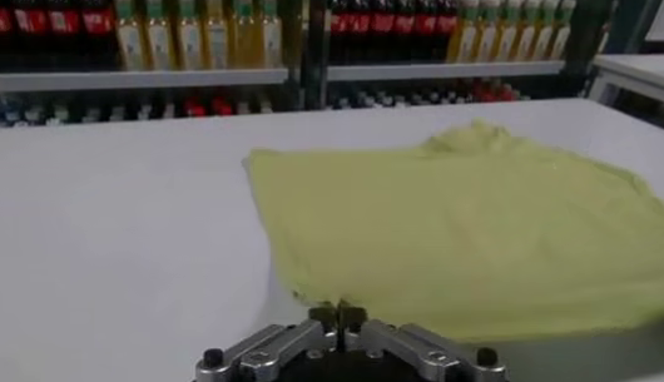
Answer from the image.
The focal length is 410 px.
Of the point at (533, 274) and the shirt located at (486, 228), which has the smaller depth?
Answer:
Pretty sure it's the point at (533, 274).
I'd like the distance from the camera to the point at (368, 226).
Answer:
About 17.6 inches from the camera.
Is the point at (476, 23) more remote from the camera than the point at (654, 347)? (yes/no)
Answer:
Yes.
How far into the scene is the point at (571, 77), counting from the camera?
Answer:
Roughly 57.8 inches from the viewpoint.
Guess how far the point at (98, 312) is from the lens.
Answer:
Estimated at 12.6 inches.
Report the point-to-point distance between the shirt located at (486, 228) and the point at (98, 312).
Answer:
Looks like 15.4 inches.
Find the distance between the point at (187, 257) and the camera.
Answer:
About 15.2 inches.
